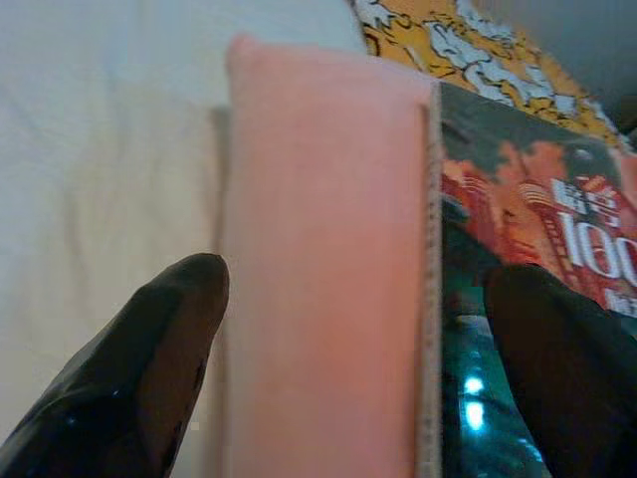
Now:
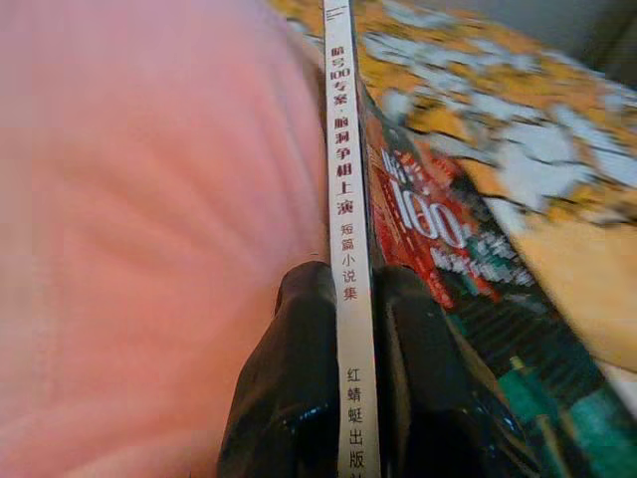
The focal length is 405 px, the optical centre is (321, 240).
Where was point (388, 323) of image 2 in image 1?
on the gripper
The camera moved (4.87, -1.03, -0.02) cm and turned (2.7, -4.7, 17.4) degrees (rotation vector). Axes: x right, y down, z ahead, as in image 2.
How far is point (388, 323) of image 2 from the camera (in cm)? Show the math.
Match in image 1: it moves with the camera, so can't triangulate
Depth by eye ≈ 7.6 cm
